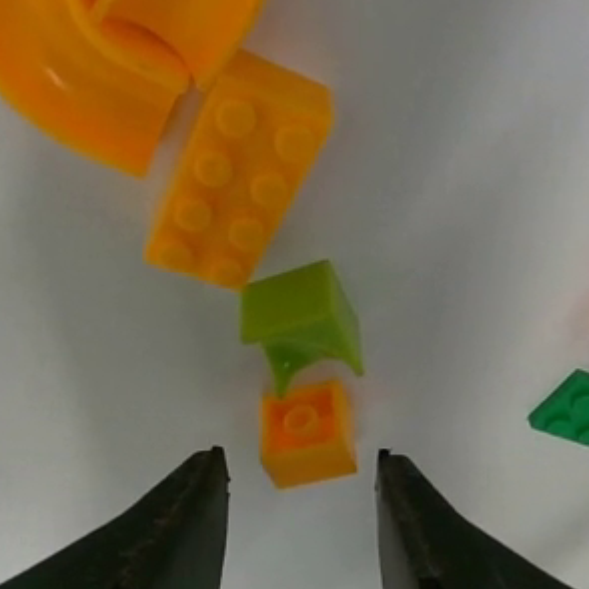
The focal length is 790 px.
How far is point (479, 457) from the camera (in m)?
0.168
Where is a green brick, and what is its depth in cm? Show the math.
Position in the image: (303, 313)
Endpoints: (283, 273), (310, 366)
Apparent size = √((310 - 283)² + (366 - 273)²) = 97 px
Real size ≈ 1.6 cm
Distance = focal length × real size / apparent size = 790 × 1.6 / 97 = 13.0 cm
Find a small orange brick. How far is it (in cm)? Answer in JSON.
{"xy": [307, 433], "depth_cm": 14.4}
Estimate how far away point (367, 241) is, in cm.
12.5
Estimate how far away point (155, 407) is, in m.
0.151
